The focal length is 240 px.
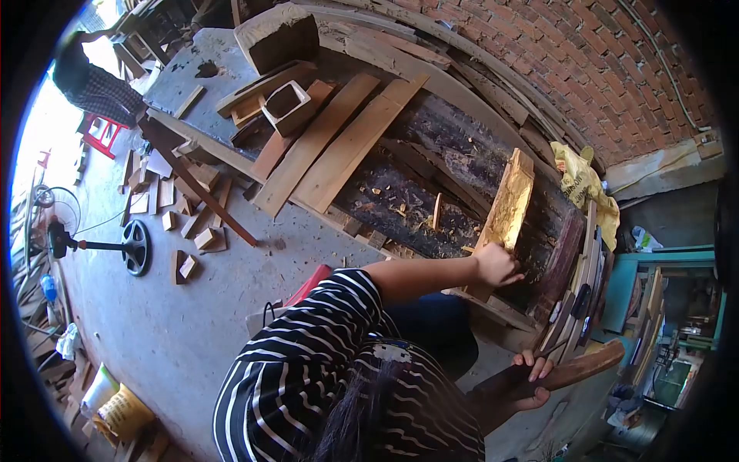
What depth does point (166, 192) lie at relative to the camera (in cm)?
105.2

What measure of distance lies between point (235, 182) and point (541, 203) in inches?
53.73

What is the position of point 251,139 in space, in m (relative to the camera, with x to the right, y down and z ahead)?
(-0.293, -0.225, 0.490)

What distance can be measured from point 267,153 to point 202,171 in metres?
0.894

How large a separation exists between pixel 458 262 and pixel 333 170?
0.312 meters

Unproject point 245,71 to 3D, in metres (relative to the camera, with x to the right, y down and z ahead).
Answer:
(-0.374, -0.474, 0.506)

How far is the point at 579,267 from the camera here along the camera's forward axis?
0.532 metres

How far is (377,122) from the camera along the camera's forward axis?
0.507 m

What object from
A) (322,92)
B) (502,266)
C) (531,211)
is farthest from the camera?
(531,211)

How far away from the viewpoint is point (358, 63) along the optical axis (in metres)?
0.537

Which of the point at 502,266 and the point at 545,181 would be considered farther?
the point at 545,181

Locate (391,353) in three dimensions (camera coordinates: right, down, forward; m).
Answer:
(0.022, 0.136, 0.240)

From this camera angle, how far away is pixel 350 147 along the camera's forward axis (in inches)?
19.56

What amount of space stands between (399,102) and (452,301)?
0.579 meters

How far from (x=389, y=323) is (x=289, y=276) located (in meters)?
0.785

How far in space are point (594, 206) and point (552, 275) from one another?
0.344m

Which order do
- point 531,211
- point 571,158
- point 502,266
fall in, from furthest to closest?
point 571,158
point 531,211
point 502,266

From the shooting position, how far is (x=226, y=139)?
1.605ft

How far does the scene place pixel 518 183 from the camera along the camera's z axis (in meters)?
0.513

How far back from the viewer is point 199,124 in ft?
1.582

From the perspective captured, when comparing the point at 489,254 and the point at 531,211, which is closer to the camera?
the point at 489,254

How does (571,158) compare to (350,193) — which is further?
(571,158)

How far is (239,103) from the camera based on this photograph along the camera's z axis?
0.464 metres
